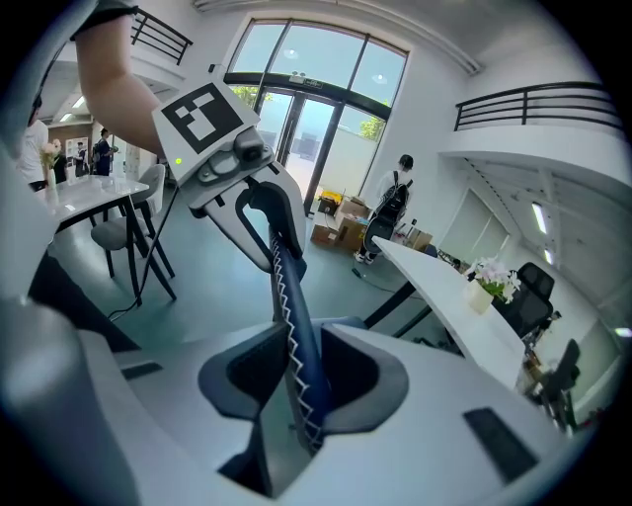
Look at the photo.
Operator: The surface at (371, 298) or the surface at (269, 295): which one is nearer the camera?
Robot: surface at (269, 295)
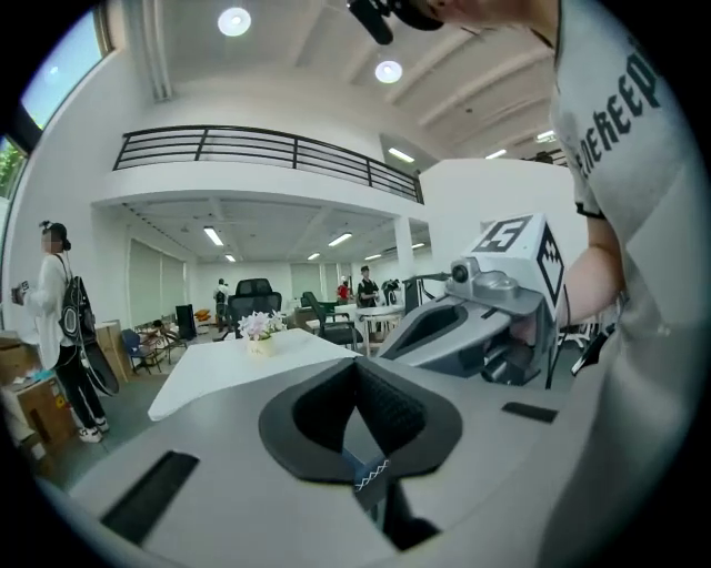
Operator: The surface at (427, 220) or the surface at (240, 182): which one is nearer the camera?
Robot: surface at (240, 182)
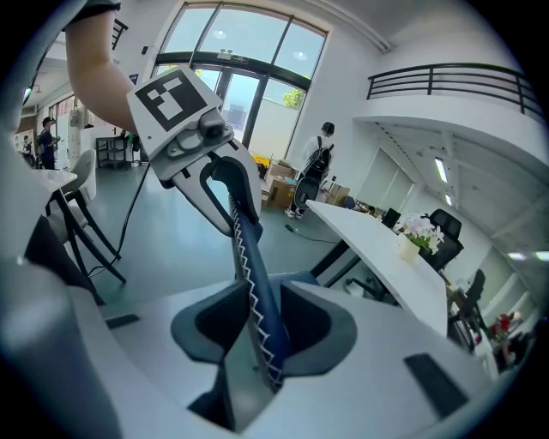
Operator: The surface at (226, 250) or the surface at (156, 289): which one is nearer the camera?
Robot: surface at (156, 289)
